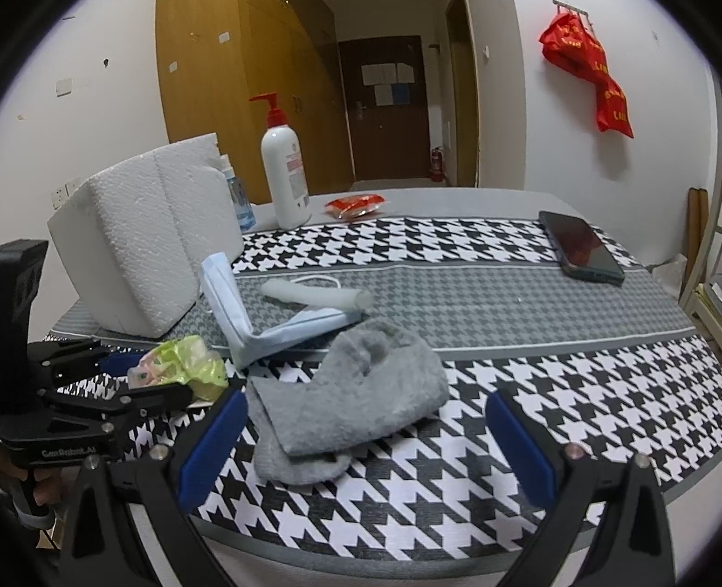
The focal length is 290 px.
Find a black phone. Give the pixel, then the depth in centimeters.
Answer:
(582, 248), 24.3 centimeters

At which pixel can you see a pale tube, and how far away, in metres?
(319, 294), 0.214 metres

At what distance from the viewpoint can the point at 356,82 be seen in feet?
9.68

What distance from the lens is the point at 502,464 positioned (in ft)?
0.35

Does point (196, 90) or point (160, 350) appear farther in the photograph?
point (196, 90)

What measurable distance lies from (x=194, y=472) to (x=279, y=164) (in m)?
0.36

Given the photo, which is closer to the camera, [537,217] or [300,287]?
[300,287]

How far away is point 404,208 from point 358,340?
0.30m

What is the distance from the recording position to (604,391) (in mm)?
123

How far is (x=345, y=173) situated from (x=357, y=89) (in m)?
1.23

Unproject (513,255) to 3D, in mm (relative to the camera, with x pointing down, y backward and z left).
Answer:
(-41, -265, -158)

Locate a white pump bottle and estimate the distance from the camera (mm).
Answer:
(284, 173), 343 mm

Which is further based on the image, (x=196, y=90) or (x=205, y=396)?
(x=196, y=90)

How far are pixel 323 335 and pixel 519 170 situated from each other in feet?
4.43

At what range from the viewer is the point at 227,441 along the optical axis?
0.08m

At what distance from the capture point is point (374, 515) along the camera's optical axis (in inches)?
3.86

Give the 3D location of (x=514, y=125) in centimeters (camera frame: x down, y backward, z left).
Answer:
(-81.7, -105.0, -72.7)

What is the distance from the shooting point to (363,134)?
3.38 metres

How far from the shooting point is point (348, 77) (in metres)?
2.92

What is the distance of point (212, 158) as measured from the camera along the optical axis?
0.27 meters

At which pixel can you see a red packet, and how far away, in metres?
[356, 206], 0.371 metres

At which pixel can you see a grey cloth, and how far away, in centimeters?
(351, 402), 11.7 centimeters
